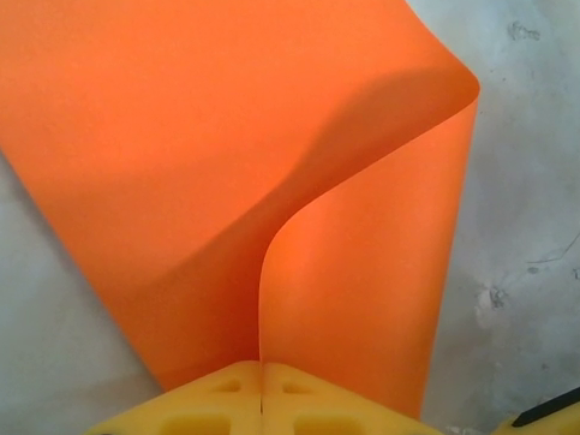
1. Tell me the distance from the viewpoint to pixel (496, 335). Report lengths in m.
0.135
2. Calculate the distance from pixel (153, 148) to pixel (311, 291). Report lengths in m.
0.046
3. How much distance separates the camera from pixel (65, 85), in m?
0.081
4. State how much farther from the camera pixel (502, 220) is than pixel (311, 291). Report lengths in m.
0.033
5. I want to know how far pixel (153, 148) is from the camera. Report lengths in m.
0.088
